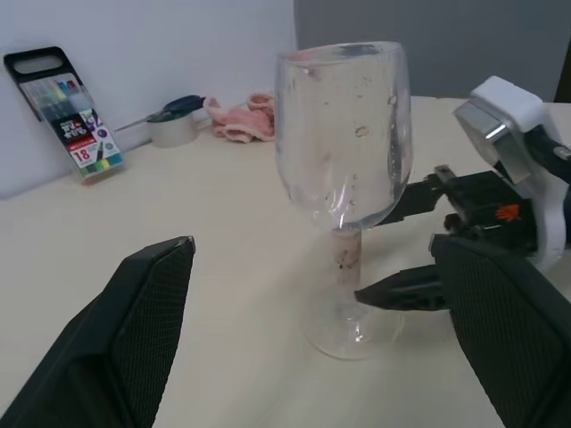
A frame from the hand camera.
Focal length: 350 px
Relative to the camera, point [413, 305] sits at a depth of 7.4 inches.
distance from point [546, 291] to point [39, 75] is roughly 26.2 inches
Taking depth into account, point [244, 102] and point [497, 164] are 29.3 inches apart.
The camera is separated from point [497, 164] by 7.0 inches.
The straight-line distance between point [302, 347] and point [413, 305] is 3.4 inches.
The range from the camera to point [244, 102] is 33.5 inches.
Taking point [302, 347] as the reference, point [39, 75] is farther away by 11.5 inches.
